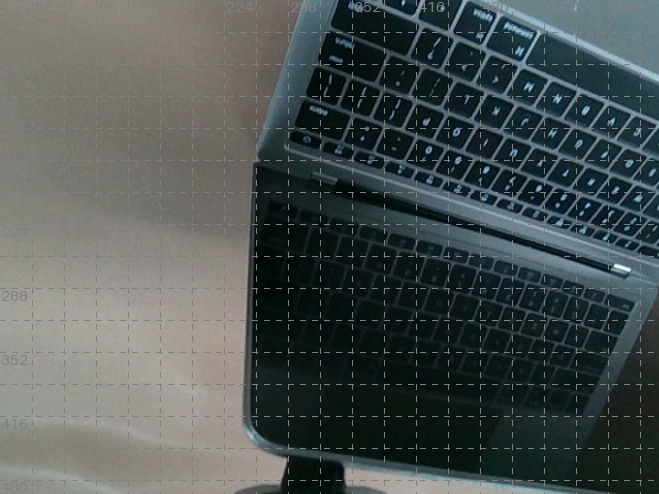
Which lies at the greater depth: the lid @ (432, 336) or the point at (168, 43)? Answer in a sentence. Of the lid @ (432, 336) and the point at (168, 43), the camera is farther from the point at (168, 43).
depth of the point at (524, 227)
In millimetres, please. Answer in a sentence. As far as I can tell, the point at (524, 227) is 343 mm from the camera.
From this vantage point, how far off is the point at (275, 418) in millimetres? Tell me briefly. The point at (275, 418) sits 148 mm from the camera.
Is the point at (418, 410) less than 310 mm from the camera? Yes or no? yes
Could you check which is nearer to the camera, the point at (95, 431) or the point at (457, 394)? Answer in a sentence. Between the point at (457, 394) and the point at (95, 431), the nearer to the camera turns out to be the point at (457, 394).
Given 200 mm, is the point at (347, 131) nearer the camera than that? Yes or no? no
